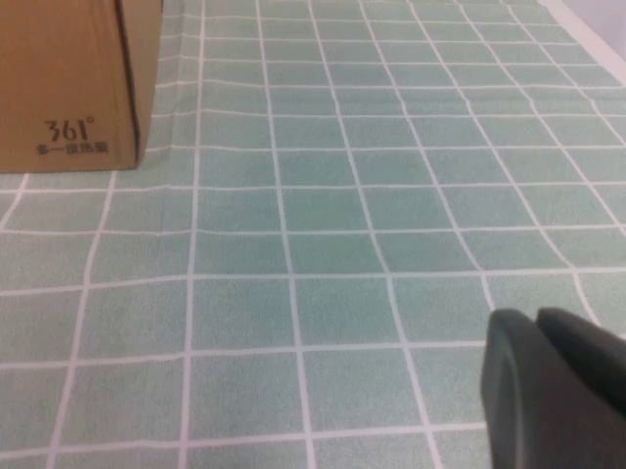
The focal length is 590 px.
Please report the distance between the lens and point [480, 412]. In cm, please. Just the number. 26.1
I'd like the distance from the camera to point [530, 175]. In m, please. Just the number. 0.391
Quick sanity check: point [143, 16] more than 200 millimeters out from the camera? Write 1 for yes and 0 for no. 1
